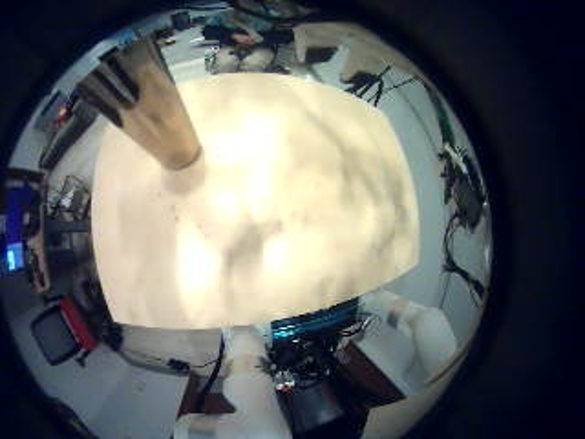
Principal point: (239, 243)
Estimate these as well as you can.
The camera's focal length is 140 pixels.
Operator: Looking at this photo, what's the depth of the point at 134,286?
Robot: 11.4 inches or so.
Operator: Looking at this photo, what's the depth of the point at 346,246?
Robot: 11.7 inches or so.
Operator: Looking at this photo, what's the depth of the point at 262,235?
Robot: 11.4 inches or so.
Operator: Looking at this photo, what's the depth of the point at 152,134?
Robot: 5.5 inches or so.
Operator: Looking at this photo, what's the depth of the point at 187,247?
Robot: 11.3 inches or so.
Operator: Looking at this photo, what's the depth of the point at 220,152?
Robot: 10.7 inches or so.
